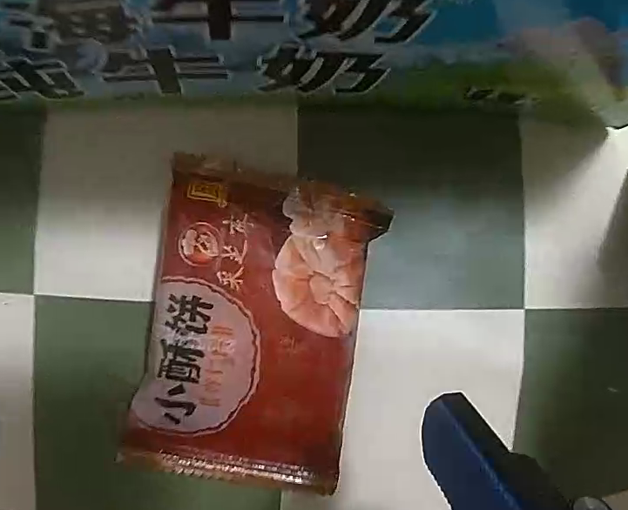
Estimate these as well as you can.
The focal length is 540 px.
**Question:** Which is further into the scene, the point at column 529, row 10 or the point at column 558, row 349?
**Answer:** The point at column 558, row 349.

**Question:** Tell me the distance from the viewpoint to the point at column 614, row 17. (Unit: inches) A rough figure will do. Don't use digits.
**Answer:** Four inches.

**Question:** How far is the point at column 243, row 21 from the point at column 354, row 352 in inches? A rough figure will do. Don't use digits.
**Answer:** Four inches.

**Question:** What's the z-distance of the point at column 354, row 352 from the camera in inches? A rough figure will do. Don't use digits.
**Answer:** Six inches.

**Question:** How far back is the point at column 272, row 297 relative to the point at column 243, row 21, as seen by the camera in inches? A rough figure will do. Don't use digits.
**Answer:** Two inches.

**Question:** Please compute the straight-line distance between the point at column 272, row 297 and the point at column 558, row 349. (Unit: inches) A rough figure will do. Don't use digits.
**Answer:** Four inches.

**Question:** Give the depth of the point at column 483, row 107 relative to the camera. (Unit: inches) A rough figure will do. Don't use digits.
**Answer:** Seven inches.

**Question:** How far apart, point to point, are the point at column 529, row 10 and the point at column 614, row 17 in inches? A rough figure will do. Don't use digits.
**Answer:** One inch.

